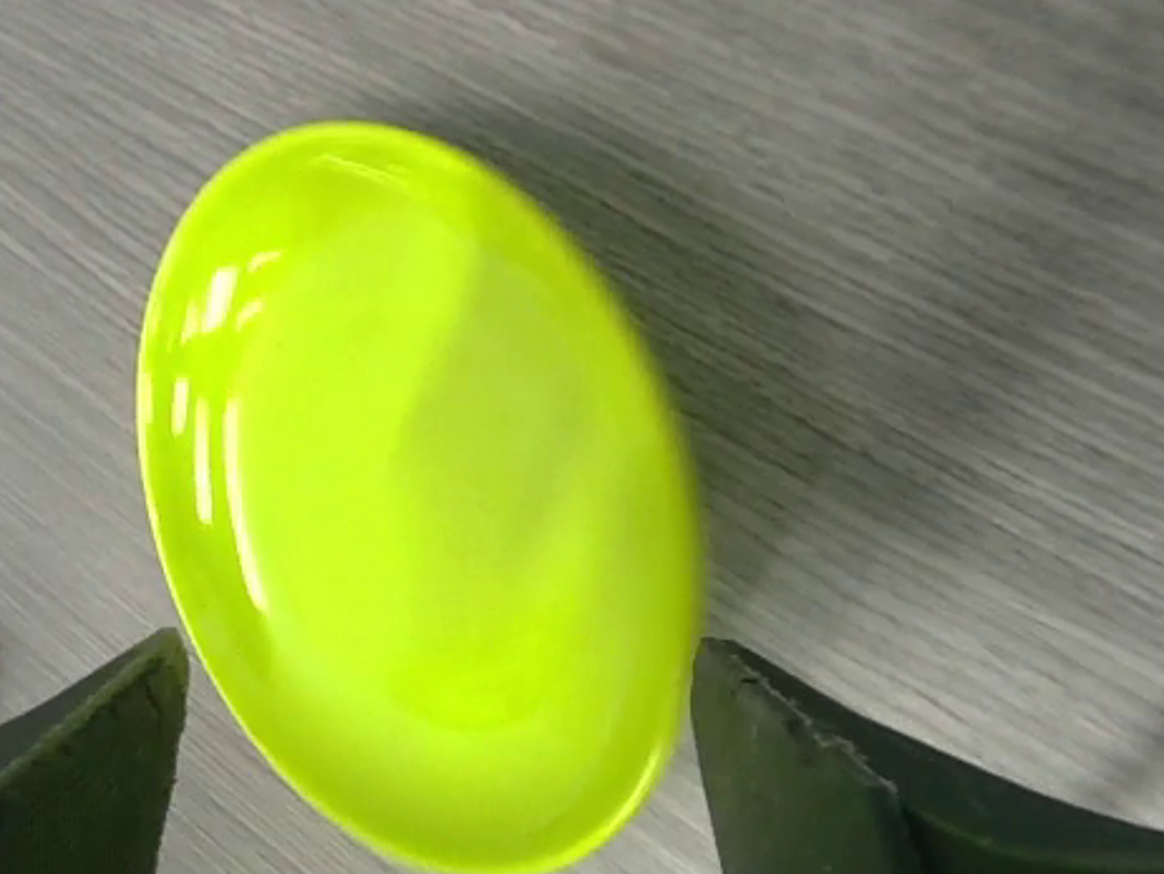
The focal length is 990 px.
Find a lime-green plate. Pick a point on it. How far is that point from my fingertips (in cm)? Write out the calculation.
Where the fingertips would meet: pixel (448, 660), depth ~ 14.9 cm
Lime-green plate: pixel (414, 457), depth ~ 19.9 cm
Forward = object depth - fingertip depth = 19.9 - 14.9 = 5.0 cm
Right of the fingertips ~ -0.8 cm
Down from the fingertips ~ -3.5 cm
Distance = sqrt(forward**2 + right**2 + down**2) = sqrt(5.0**2 + (-0.8)**2 + (-3.5)**2) = 6.2 cm
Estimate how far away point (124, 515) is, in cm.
27.1
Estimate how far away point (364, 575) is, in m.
0.215
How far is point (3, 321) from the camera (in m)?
0.273
